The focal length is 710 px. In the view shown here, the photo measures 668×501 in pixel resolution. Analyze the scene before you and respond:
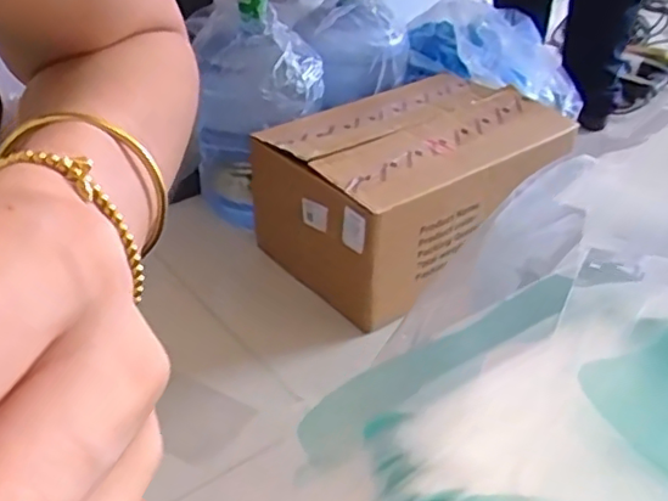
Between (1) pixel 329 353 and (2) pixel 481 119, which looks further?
(2) pixel 481 119

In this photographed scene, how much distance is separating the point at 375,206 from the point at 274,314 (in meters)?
0.273

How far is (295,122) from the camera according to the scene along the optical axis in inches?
55.44

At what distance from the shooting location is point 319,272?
1300 millimetres

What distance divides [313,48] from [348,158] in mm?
323

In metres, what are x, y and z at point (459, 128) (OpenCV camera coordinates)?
(0.239, -0.233, 1.356)

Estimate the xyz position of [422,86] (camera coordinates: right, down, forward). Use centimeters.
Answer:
(19.2, -35.5, 154.0)

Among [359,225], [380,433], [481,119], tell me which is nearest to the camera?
[380,433]

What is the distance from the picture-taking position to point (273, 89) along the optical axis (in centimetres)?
130.3

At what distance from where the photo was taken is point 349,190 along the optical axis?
117.4 centimetres

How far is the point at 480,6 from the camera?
1.531 metres

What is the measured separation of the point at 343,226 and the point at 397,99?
1.142ft

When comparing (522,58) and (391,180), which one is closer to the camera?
(391,180)

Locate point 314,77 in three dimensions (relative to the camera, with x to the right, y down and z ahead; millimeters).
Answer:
(-38, -334, 1370)

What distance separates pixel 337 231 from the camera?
1.211 meters

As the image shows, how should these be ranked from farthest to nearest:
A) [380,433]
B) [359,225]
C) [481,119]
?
[481,119]
[359,225]
[380,433]

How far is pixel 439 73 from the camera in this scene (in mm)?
1573

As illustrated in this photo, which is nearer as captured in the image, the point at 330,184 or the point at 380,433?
the point at 380,433

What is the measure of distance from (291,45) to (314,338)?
61.9 cm

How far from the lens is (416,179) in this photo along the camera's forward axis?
122.3 centimetres

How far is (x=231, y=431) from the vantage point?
1.183 meters

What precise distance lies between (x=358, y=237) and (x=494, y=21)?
2.094ft

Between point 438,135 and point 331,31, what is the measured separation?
1.106 ft
